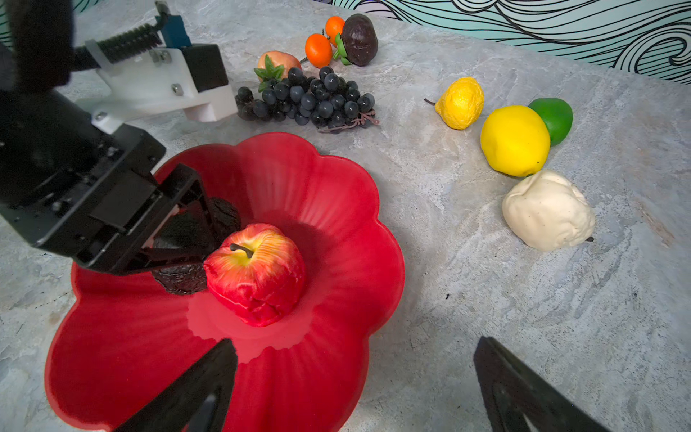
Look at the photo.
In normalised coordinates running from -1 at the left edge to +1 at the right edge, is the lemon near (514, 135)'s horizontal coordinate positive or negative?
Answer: Positive
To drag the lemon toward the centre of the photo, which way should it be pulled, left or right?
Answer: Left
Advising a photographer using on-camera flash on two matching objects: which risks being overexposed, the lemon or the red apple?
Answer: The red apple
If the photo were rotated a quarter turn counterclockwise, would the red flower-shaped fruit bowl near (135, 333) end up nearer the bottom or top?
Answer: Bottom
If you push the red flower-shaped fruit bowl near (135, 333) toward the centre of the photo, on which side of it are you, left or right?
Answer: Left
